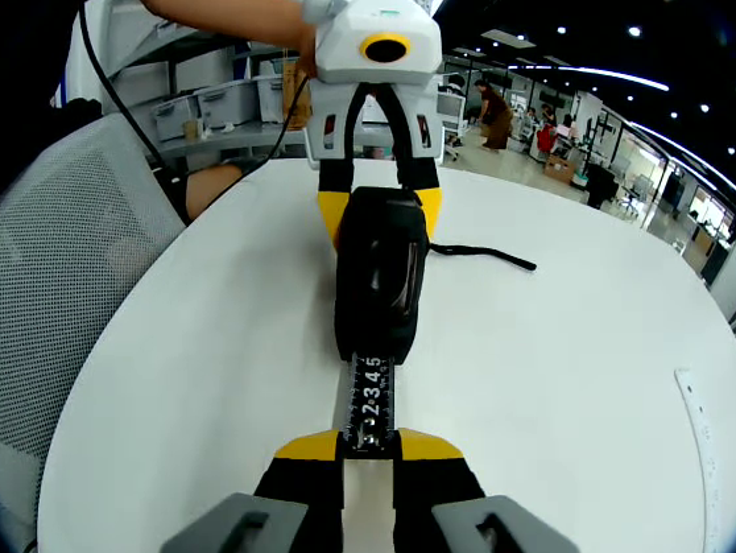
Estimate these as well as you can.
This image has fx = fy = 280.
Could you estimate how far the surface at (252, 366) is from the camera in centimeters? Answer: 15.2
Which is further into the scene, the surface at (567, 162) or the surface at (352, 169)? Answer: surface at (567, 162)
In this picture, how far from the camera is the surface at (253, 112) in centimeters? Answer: 113.6
What's the camera depth reading for the surface at (573, 133) in centimeters? Answer: 343.9
how far away is the surface at (252, 366) from the surface at (472, 458)
Use centimeters. Answer: 13.7
